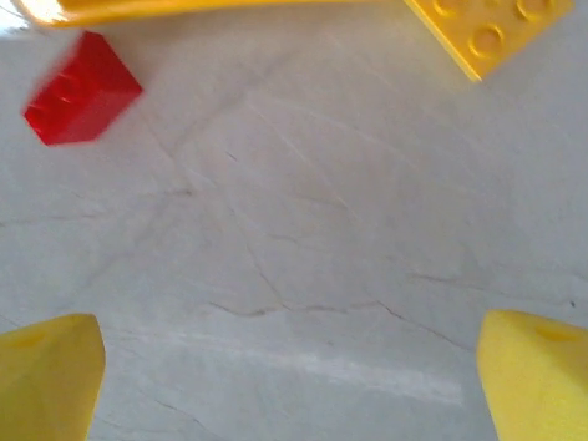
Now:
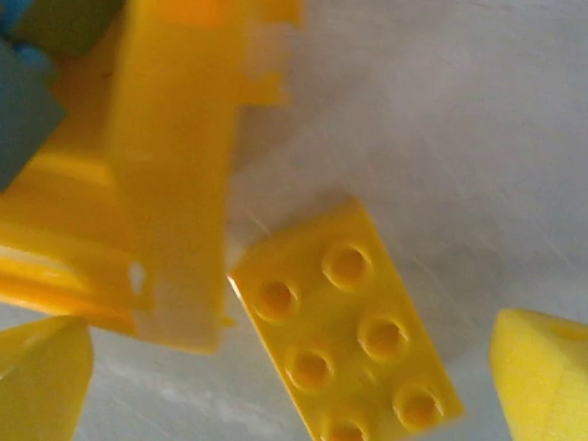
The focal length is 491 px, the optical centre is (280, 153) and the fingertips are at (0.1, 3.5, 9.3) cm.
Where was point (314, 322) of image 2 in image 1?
out of view
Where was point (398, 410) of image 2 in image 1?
[521, 7]
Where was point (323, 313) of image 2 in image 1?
out of view
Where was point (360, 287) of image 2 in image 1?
out of view
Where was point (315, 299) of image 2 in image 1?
out of view
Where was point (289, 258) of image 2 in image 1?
out of view
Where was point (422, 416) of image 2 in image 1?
[540, 7]
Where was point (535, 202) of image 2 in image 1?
out of view
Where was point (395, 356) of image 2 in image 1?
out of view
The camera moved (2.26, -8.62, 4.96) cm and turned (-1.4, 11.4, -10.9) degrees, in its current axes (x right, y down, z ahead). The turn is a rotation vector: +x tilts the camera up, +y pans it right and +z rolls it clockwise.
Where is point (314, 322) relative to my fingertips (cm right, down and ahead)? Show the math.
In image 1: out of view, so can't triangulate
Depth ≈ 10.0 cm
Right of the camera = (x − centre x) × depth ÷ focal length = (314 − 280) × 10.0 ÷ 491 = 0.7 cm
Down from the camera = (y − centre y) × depth ÷ focal length = (322 − 153) × 10.0 ÷ 491 = 3.4 cm
From the fingertips = (right, down, depth) − fingertips = (0.7, 3.4, 10.0) − (0.1, 3.5, 9.3) = (0.6, -0.1, 0.7) cm
Between the fingers? maybe
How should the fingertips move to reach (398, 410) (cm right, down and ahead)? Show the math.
In image 1: (521, 7)
Lens distortion: small
Without the rotation = (521, 7) rotated by (1.4, -11.4, 10.9) degrees = (433, 42)
Shift in y = 42 − 410 = -368 px
Pixels from centre = 42 − 153 = -111 px
Depth = (focal length × move down − pixels from centre × move ahead) ÷ shift = (491 × (-8.62) − (-111) × 4.96) ÷ (-368) = (-4232.42 − (-550.56)) ÷ (-368) = -3681.86 ÷ (-368) = 10.0 cm
Right of the camera = (x − centre x) × depth ÷ focal length = (398 − 280) × 10.0 ÷ 491 = 2.4 cm
Down from the camera = (y − centre y) × depth ÷ focal length = (410 − 153) × 10.0 ÷ 491 = 5.2 cm
From the fingertips = (right, down, depth) − fingertips = (2.4, 5.2, 10.0) − (0.1, 3.5, 9.3) = (2.3, 1.7, 0.7) cm
Between the fingers? no
